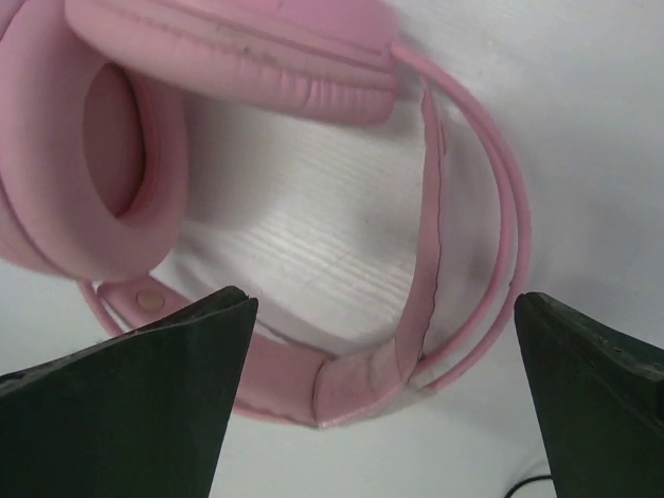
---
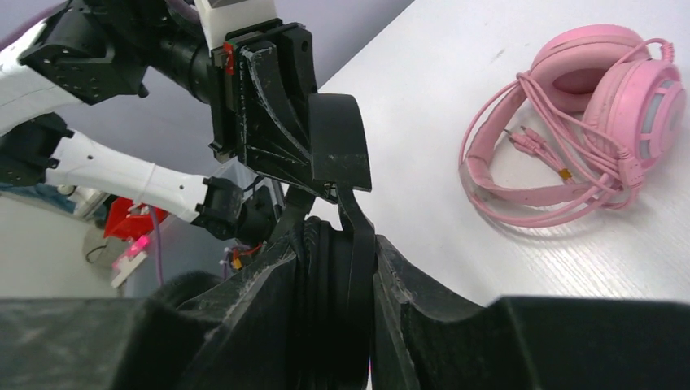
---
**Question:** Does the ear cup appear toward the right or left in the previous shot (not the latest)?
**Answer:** left

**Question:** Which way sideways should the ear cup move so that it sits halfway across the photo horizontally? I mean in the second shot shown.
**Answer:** left

